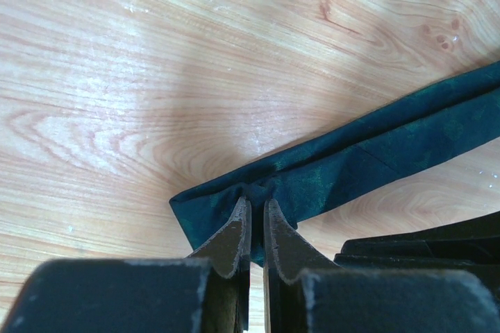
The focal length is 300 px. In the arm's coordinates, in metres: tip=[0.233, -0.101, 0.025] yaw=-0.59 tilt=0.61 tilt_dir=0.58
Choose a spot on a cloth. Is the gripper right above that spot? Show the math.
Cloth: at (467, 109)
Where the gripper would land: (250, 189)
Gap right in the picture ≈ 0.129 m
Gap up in the picture ≈ 0.043 m
Picture right, in the arm's axes = (cos(yaw), sin(yaw)) = (cos(-0.59), sin(-0.59)) = (0.831, -0.556)
Picture up, in the arm's axes = (-sin(yaw), cos(yaw)) = (0.556, 0.831)
Move = gap right · picture right + gap up · picture up = 0.129 · (0.831, -0.556) + 0.043 · (0.556, 0.831) = (0.131, -0.036) m
New position = tip + move = (0.233, -0.101) + (0.131, -0.036) = (0.364, -0.137) m
Distance to move = √(0.131² + (-0.036)²) = 0.136 m
Lined up (within 0.02 m)? 0.136 ≥ 0.02, so no
